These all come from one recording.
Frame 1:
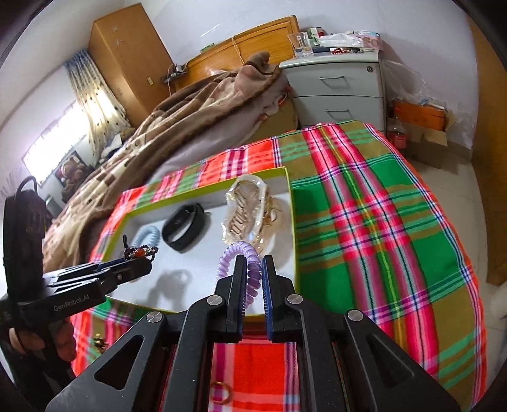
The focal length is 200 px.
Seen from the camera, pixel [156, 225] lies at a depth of 28.1 cm.
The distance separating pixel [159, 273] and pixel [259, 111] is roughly 65.6 cm.
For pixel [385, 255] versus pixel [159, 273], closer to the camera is pixel [385, 255].
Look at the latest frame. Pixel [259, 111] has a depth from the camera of 66.2 cm.
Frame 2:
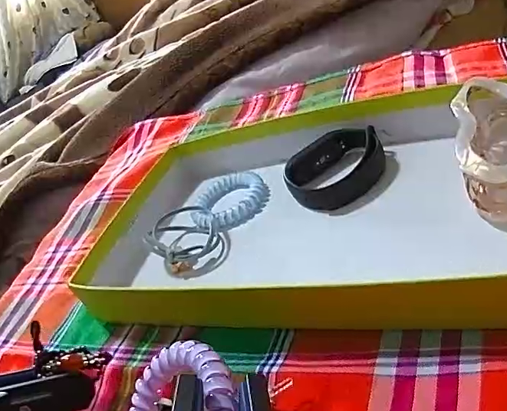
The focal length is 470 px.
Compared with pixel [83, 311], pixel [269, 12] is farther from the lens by 37.9 cm.
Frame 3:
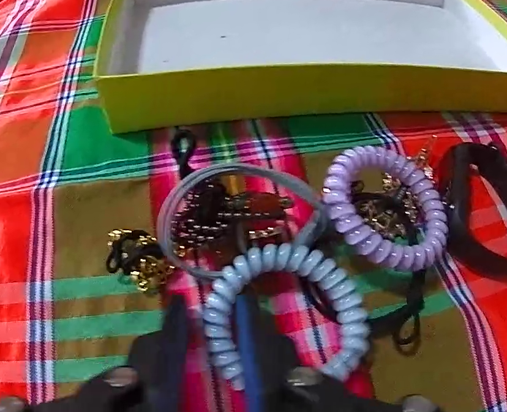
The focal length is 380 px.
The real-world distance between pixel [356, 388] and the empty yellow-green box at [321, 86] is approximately 12.9 cm.
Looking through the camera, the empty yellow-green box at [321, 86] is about 16.8 cm away.
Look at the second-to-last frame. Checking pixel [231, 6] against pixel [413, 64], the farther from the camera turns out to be pixel [231, 6].
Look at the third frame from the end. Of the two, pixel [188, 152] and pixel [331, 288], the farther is pixel [188, 152].
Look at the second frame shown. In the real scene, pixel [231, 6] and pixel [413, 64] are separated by 81.1 cm, point to point.
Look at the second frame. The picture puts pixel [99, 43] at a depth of 230.8 cm.
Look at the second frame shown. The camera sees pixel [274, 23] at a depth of 65.4 cm.
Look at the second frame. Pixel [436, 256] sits 20.6 cm from the camera.
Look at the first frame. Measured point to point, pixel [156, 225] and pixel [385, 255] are 30.1 cm apart.
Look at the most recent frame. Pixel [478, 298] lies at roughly 13.1 cm from the camera.
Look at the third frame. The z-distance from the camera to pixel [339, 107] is 18.2 cm.
